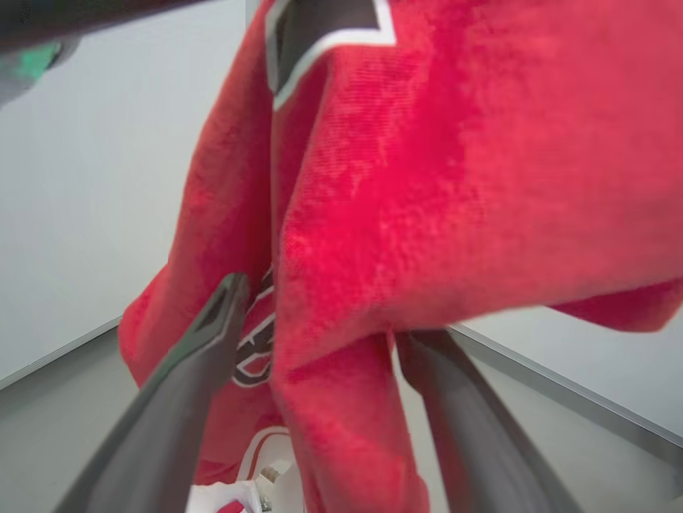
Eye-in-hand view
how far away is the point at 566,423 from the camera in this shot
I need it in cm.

approx. 68.2 centimeters

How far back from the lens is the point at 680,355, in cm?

approx. 55.3 centimeters

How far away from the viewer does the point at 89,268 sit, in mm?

approx. 520 millimeters

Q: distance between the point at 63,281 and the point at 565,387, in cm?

approx. 88.0 centimeters

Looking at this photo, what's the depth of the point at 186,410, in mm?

approx. 68 millimeters

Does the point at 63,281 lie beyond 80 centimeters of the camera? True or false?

false

